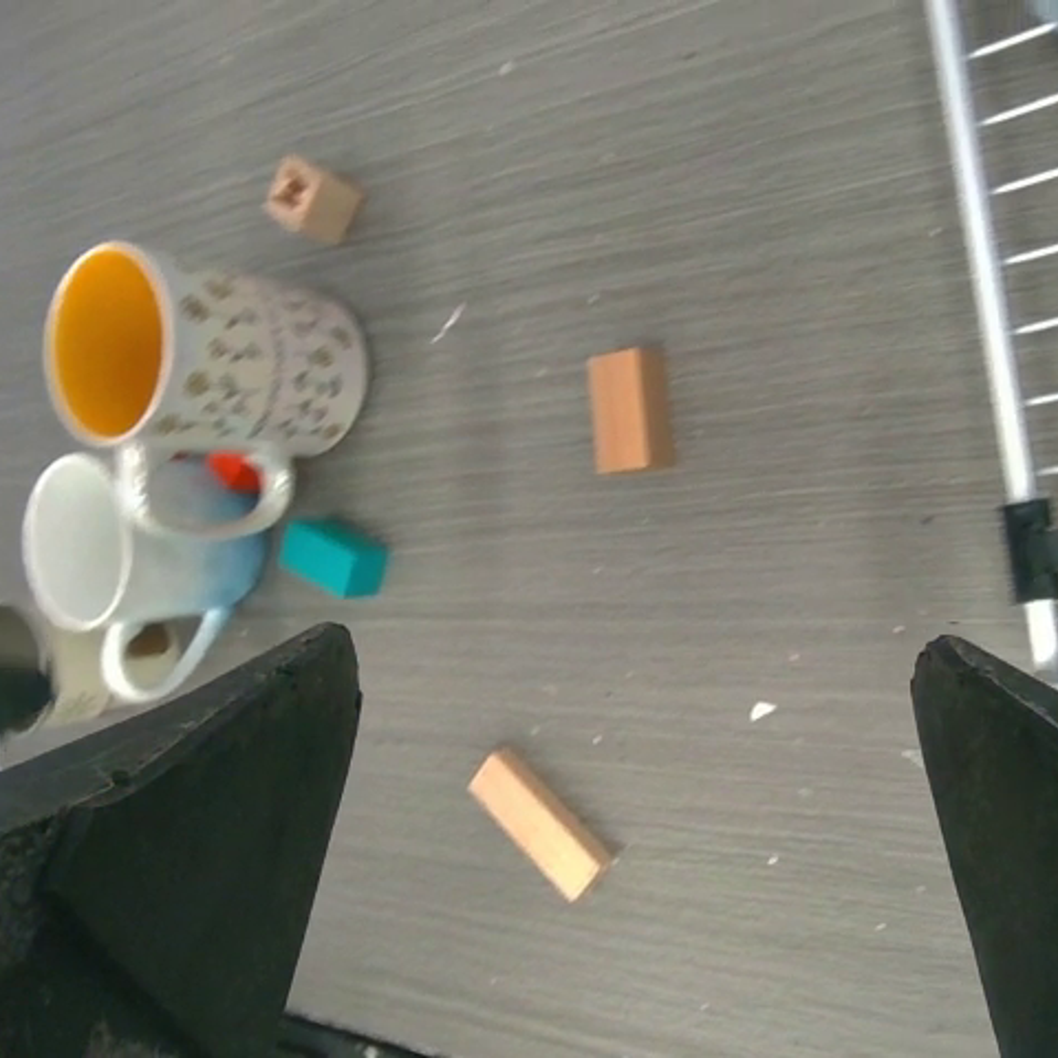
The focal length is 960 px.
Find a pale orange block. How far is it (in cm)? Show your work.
Position in the image: (569, 854)
Edges: (483, 764), (594, 881)
Size in pixels = sqrt((594 - 483)^2 + (881 - 764)^2) = 161 px
Real size ≈ 7.5 cm
Depth = focal length * real size / size in pixels = 960 * 7.5 / 161 = 44.7 cm
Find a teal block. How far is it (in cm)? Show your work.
Position in the image: (336, 556)
Edges: (284, 533), (381, 581)
Size in pixels = sqrt((381 - 284)^2 + (581 - 533)^2) = 108 px
Real size ≈ 5.7 cm
Depth = focal length * real size / size in pixels = 960 * 5.7 / 108 = 50.7 cm
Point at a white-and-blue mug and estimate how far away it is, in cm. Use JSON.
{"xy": [135, 567], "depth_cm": 46.0}
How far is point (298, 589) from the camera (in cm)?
52.4
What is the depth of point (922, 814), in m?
0.369
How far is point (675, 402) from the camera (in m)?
0.414
